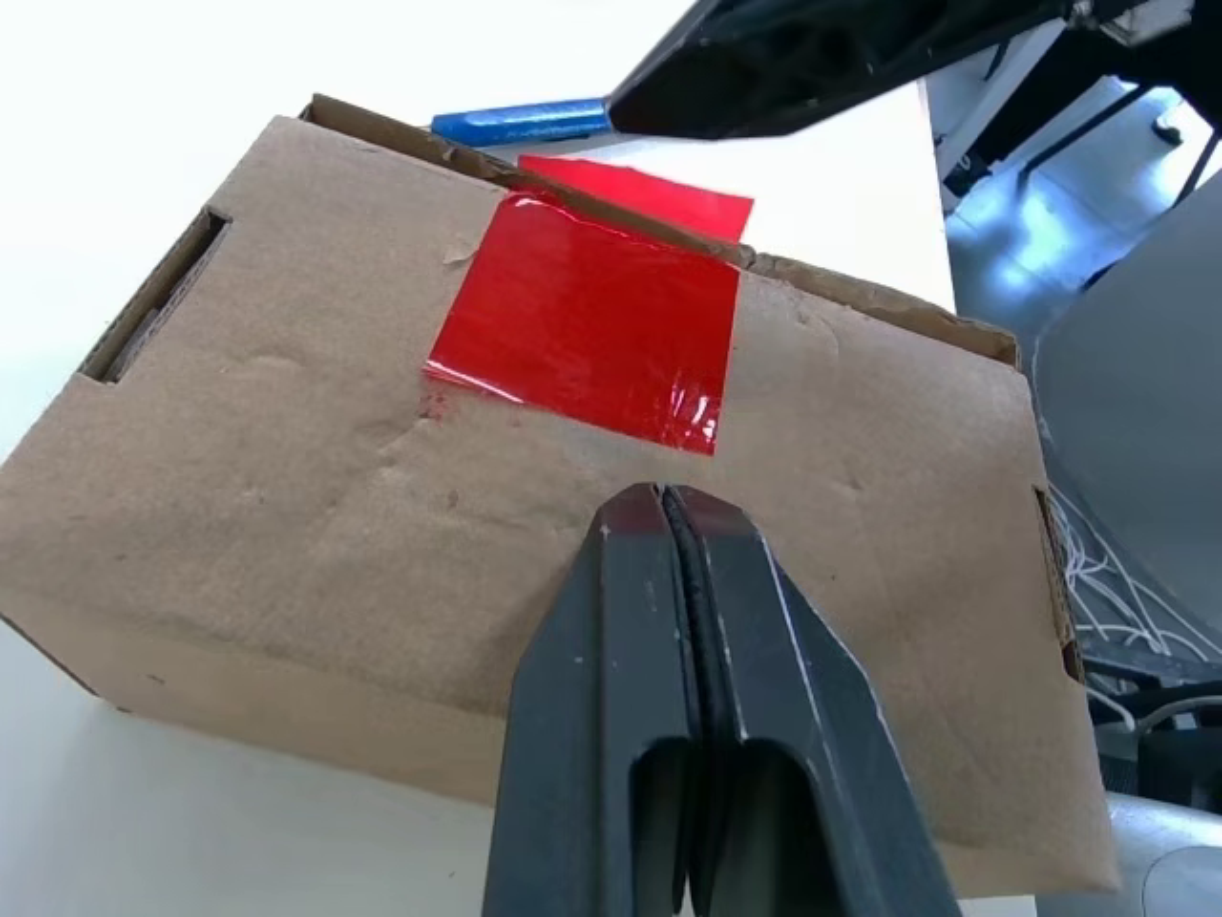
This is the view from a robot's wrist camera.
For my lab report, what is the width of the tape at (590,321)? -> 4.5 centimeters
